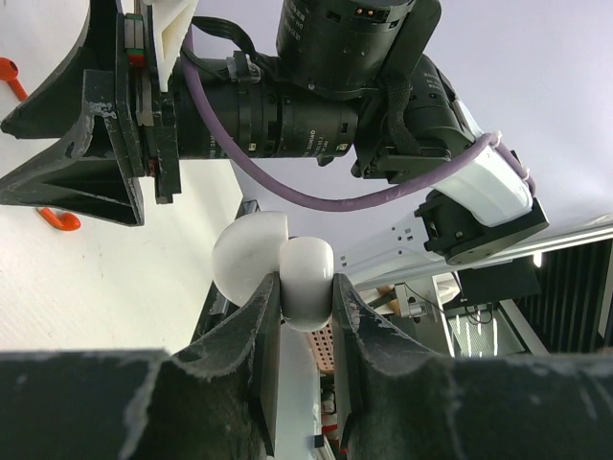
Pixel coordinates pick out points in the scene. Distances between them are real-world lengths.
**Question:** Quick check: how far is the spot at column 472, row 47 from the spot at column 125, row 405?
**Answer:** Around 84 centimetres.

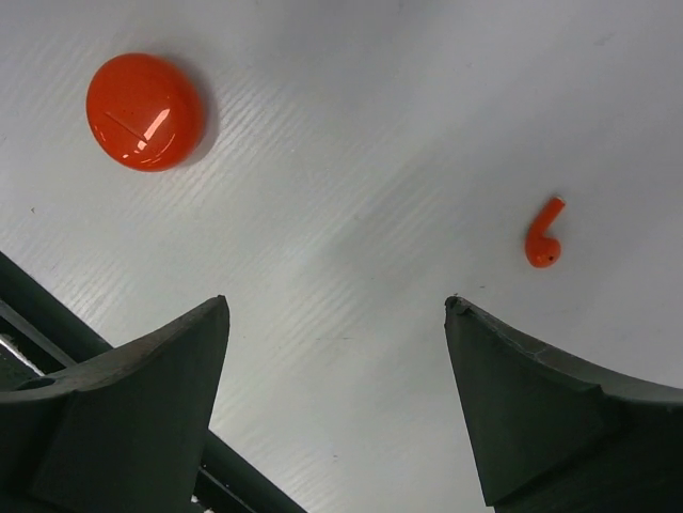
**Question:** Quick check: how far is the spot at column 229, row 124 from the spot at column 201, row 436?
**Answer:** Around 13 centimetres.

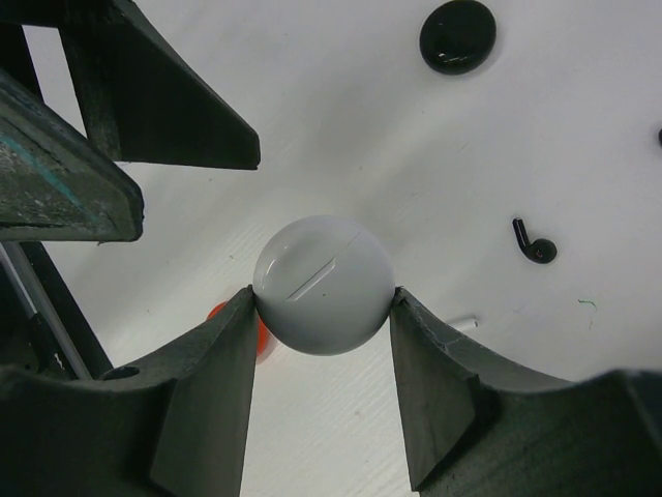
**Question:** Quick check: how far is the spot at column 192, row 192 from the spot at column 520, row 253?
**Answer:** Around 26 centimetres.

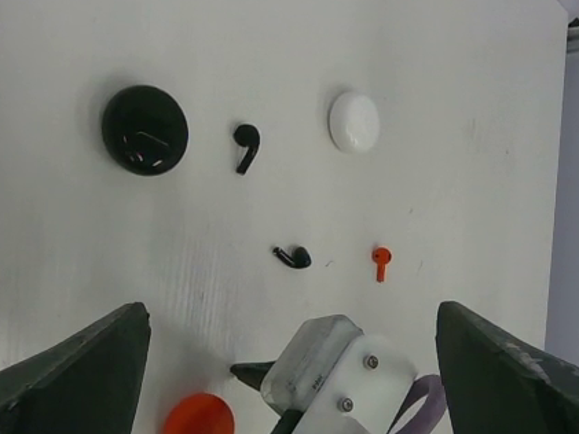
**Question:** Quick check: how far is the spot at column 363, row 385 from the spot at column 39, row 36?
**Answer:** Around 23 centimetres.

